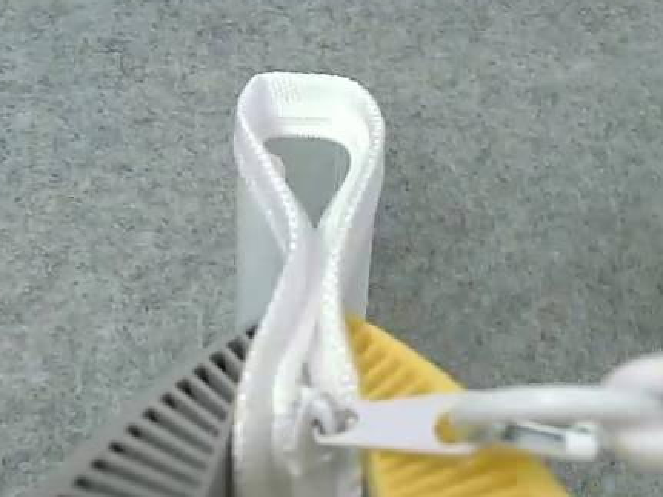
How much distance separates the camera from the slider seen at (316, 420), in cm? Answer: 10.4 centimeters.
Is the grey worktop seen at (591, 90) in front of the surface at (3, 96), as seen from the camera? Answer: Nope.
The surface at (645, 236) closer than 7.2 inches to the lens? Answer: Nope.
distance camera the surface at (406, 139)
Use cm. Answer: 41.6 centimeters.
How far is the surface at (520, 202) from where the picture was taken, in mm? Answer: 415 millimeters.
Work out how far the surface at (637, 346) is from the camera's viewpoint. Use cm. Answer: 38.6 centimeters.
